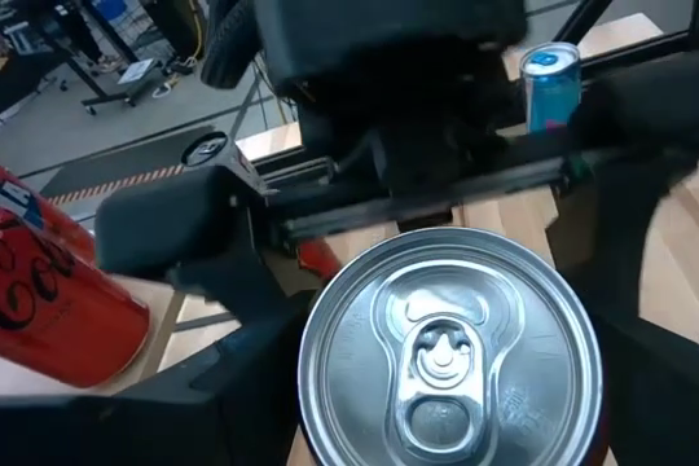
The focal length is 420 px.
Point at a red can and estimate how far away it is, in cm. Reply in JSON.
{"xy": [66, 317], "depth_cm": 23.7}
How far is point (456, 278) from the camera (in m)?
0.082
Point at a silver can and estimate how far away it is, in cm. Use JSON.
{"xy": [451, 373], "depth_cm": 7.2}
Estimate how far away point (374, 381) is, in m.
0.075
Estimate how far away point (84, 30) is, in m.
3.560
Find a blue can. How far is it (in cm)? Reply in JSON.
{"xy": [549, 66], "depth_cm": 37.2}
